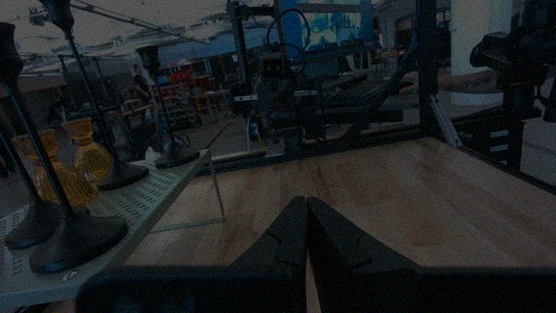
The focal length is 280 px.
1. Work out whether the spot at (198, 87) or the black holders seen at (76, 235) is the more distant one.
The more distant is the spot at (198, 87).
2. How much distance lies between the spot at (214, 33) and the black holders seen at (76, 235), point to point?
Best guess: 390 centimetres.
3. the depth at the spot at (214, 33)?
The depth is 370 centimetres.
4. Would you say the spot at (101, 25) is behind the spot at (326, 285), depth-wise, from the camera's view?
yes
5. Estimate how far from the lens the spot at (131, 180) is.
45 centimetres or so.
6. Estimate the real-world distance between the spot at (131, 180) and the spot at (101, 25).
They're about 404 centimetres apart.
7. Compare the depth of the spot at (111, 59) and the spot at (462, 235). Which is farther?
The spot at (111, 59), by depth.
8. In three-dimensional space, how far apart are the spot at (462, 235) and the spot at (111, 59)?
About 432 centimetres apart.
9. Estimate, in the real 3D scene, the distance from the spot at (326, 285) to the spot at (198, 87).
Looks like 389 centimetres.
